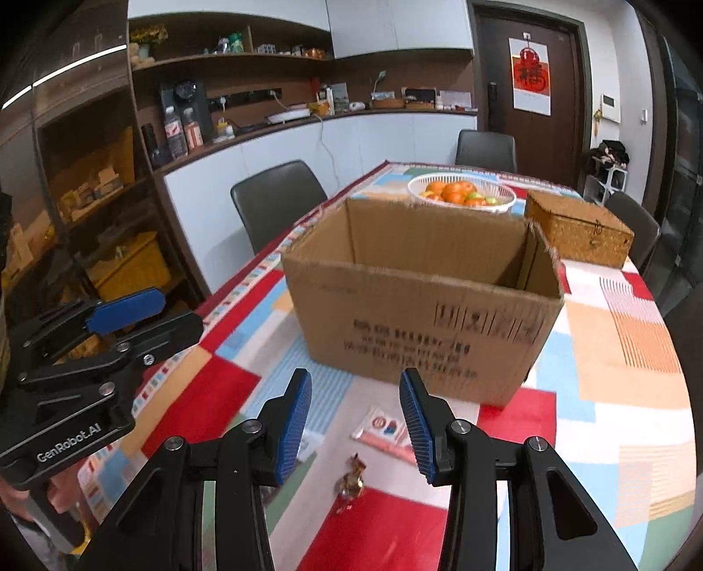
Which object, the gold-wrapped candy located at (x=352, y=483) or the pink packet located at (x=387, y=433), has more distance to the camera?
The pink packet
From this vantage point, how far off is the spot at pixel (x=329, y=487)?
209 mm
Estimate the camera's range to the closed wicker box located at (x=580, y=233).
381 mm
Along the camera's viewing axis, how much farther is the spot at pixel (x=183, y=121) than the spot at pixel (x=288, y=458)?
643 mm
Report the depth value at the spot at pixel (x=370, y=92).
1733 mm
distance from camera to the spot at pixel (x=154, y=277)?
884 mm
Quick one: depth of the spot at pixel (x=253, y=191)?
798 mm
Depth to the spot at pixel (x=224, y=414), please.
276 mm
